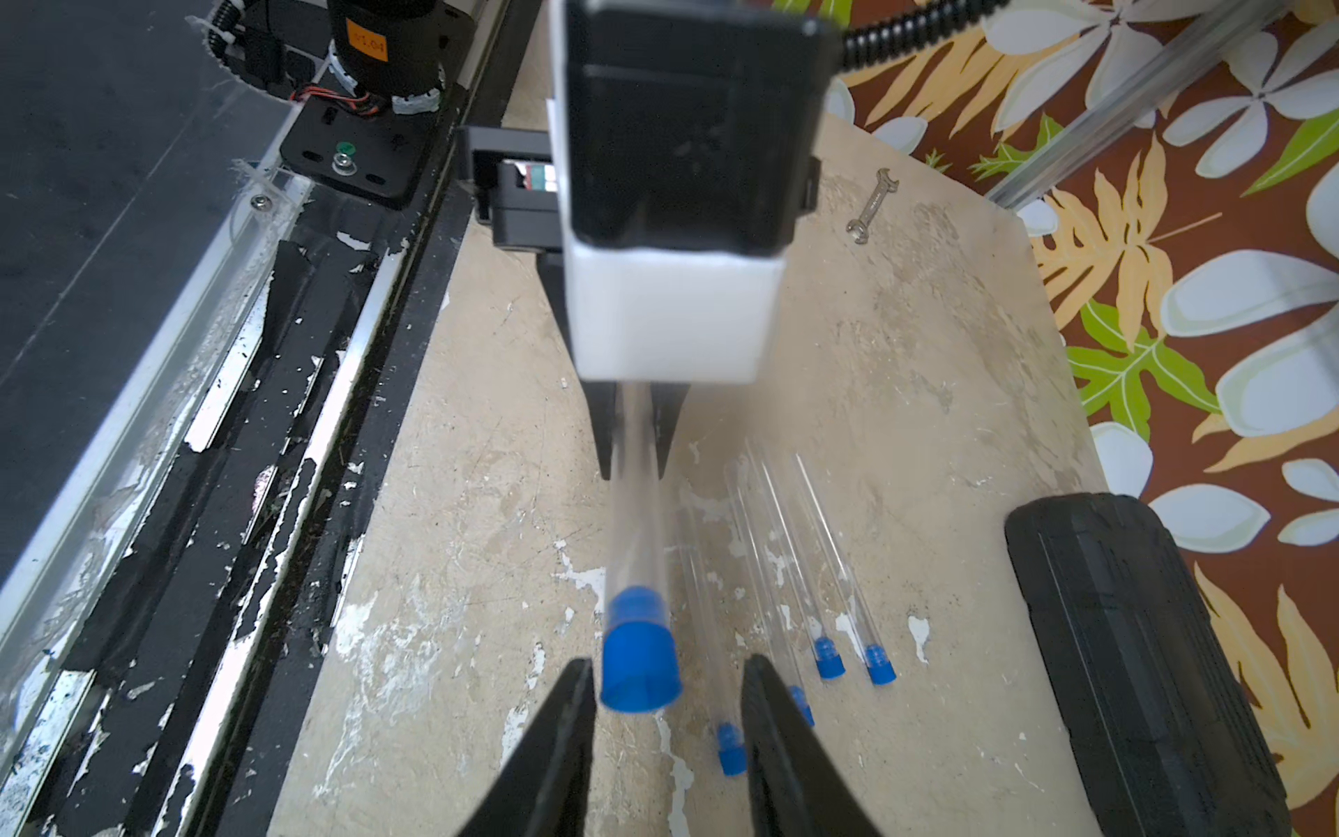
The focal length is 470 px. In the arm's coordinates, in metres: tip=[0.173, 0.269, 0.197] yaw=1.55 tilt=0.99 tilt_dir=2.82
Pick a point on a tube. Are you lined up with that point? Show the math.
Tube: pixel (862, 623)
Where the gripper would land if it went straight down: (669, 684)
Error right in the image ≈ 0.231 m
Error up in the image ≈ 0.030 m
Image right, in the arm's axes = (cos(yaw), sin(yaw)) = (cos(1.55), sin(1.55)) = (0.021, 1.000)
Image up, in the arm's axes = (-sin(yaw), cos(yaw)) = (-1.000, 0.021)
Move = error right * image right + error up * image up = 0.231 * (0.021, 1.000) + 0.030 * (-1.000, 0.021) = (-0.025, 0.232) m
Target = tip + move = (0.173, 0.269) + (-0.025, 0.232) = (0.148, 0.501) m
Distance to move = sqrt((-0.025)^2 + 0.232^2) = 0.233 m
Lined up (within 0.02 m)? 0.233 >= 0.02, so no
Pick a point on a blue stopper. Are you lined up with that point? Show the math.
Blue stopper: pixel (825, 649)
Where the gripper would land if it went straight down: (669, 684)
Error right in the image ≈ 0.188 m
Error up in the image ≈ 0.013 m
Image right, in the arm's axes = (cos(yaw), sin(yaw)) = (cos(1.55), sin(1.55)) = (0.021, 1.000)
Image up, in the arm's axes = (-sin(yaw), cos(yaw)) = (-1.000, 0.021)
Move = error right * image right + error up * image up = 0.188 * (0.021, 1.000) + 0.013 * (-1.000, 0.021) = (-0.009, 0.188) m
Target = tip + move = (0.173, 0.269) + (-0.009, 0.188) = (0.164, 0.457) m
Distance to move = sqrt((-0.009)^2 + 0.188^2) = 0.188 m
Lined up (within 0.02 m)? 0.188 >= 0.02, so no
